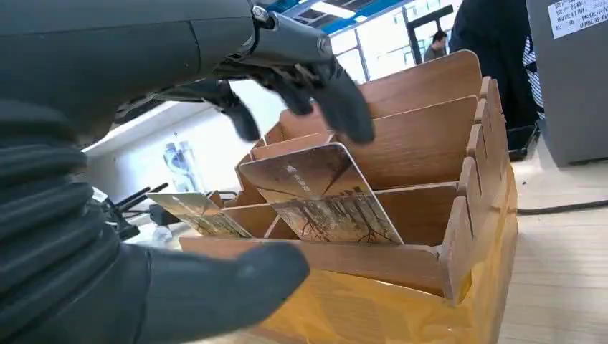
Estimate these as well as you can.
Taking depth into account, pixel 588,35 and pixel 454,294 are 29cm apart.
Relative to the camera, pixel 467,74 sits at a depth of 21cm.
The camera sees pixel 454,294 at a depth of 11cm.
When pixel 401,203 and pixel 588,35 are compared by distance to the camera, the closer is pixel 401,203.
